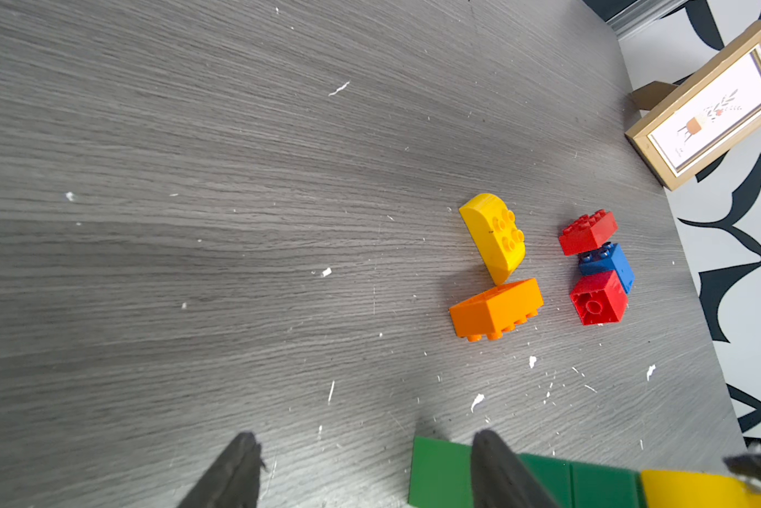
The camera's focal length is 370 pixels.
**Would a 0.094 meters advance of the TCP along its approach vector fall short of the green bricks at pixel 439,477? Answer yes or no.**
no

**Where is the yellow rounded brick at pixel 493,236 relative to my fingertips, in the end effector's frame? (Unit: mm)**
Move the gripper 98 millimeters right, 28 millimeters down and 180 millimeters forward.

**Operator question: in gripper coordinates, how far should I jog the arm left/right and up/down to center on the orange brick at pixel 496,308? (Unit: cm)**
The alignment correction needed for the orange brick at pixel 496,308 in the gripper's own frame is 8.5 centimeters right and 4.7 centimeters down.

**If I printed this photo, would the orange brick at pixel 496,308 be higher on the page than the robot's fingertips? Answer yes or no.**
Yes.

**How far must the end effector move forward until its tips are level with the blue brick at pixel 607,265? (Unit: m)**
It's 0.249 meters.

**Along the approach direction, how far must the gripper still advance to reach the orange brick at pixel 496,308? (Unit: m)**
0.125 meters from the fingertips.

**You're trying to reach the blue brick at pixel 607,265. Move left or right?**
Going by the photo, right.

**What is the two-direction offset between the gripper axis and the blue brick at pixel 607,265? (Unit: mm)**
The in-plane displacement from the gripper axis to the blue brick at pixel 607,265 amounts to 241 millimeters right and 90 millimeters down.

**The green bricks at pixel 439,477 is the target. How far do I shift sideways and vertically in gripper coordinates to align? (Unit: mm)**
Aligning the claw with the green bricks at pixel 439,477 in the gripper's own frame takes 40 millimeters right and 92 millimeters down.

